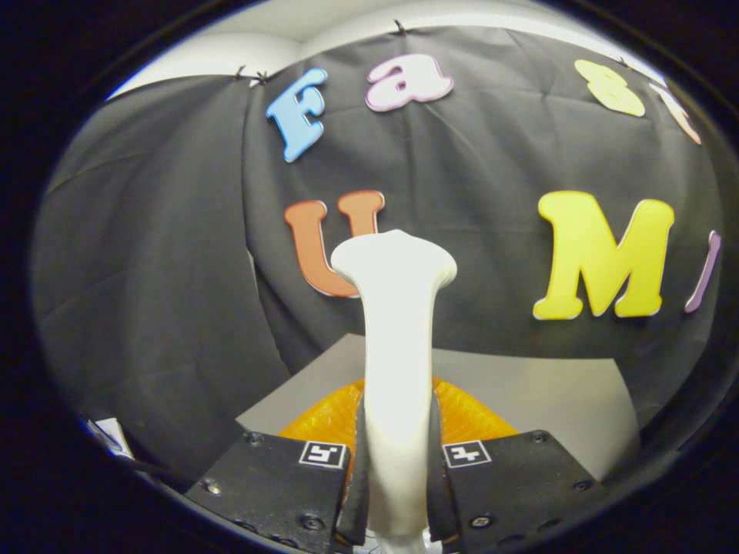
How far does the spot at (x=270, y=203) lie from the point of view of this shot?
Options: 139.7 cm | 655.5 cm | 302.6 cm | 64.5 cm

64.5 cm

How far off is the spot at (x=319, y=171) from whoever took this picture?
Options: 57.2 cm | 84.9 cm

57.2 cm

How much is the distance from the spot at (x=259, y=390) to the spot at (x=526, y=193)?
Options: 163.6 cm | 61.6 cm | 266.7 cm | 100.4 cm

100.4 cm

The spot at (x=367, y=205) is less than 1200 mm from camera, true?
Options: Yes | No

Yes

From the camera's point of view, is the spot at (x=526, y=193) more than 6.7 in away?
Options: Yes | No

Yes

